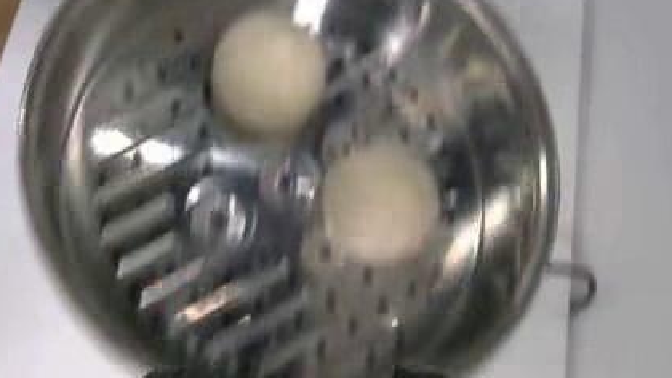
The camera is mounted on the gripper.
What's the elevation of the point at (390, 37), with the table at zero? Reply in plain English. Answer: Its height is 150 millimetres.
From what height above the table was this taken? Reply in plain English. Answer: It's 476 millimetres up.
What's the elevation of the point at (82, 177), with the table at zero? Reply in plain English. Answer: Its height is 159 millimetres.
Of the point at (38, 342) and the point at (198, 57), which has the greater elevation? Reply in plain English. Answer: It's the point at (198, 57).
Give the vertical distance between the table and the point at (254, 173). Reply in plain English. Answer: Its height is 144 millimetres.
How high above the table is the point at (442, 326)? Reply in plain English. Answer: Its height is 143 millimetres.
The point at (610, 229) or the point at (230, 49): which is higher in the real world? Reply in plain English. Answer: It's the point at (230, 49).
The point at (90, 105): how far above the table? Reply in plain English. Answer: Its height is 156 millimetres.
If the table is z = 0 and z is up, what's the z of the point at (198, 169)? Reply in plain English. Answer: It's 145 millimetres up.
